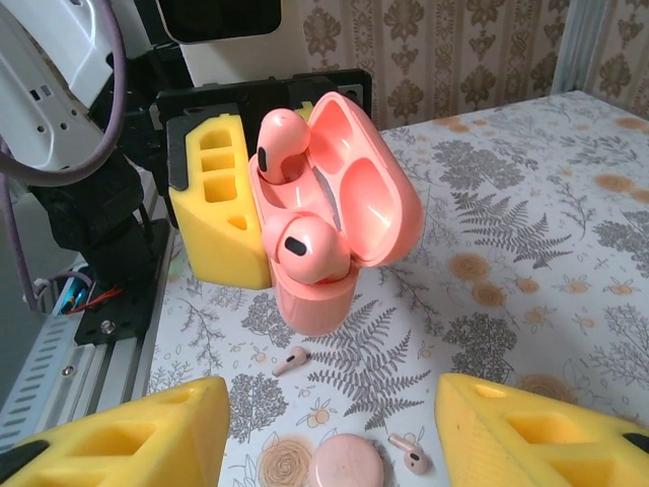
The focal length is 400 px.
Is the distance from the camera to the round flat pink disc at column 347, row 468 greater than the distance to the spot at column 35, row 454?
Yep.
Camera distance of the charging case at column 319, row 294? In centimetres, please. Tell me briefly.
Around 9.4 cm.
Measure the straight-line distance from the round flat pink disc at column 347, row 468 to the charging case at column 319, row 294. In centimetres, please. Tell me briefly.
~22.0 cm
the spot at column 208, row 453 further than 20 cm from cam
Nope.
Any idea how far the spot at column 411, row 208 is from the spot at column 35, row 454? In centimetres, please. Tell me briefly.
8.0 cm
